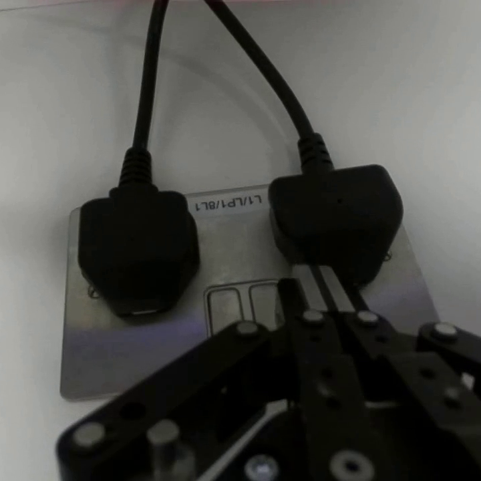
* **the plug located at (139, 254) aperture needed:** 2.0 inches
